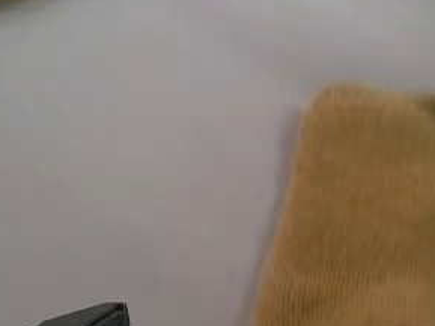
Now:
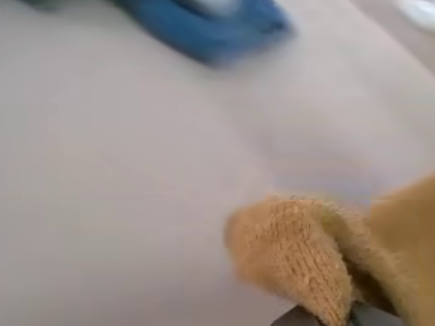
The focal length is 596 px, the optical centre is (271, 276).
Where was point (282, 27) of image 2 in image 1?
out of view
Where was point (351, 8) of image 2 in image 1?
out of view
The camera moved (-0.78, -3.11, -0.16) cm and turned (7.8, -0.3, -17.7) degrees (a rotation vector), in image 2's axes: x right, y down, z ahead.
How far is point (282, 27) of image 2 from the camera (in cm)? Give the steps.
Same point in image 1: out of view, so can't triangulate
Depth by eye ≈ 32.1 cm
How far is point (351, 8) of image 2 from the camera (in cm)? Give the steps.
Same point in image 1: out of view, so can't triangulate
Depth by eye ≈ 43.4 cm
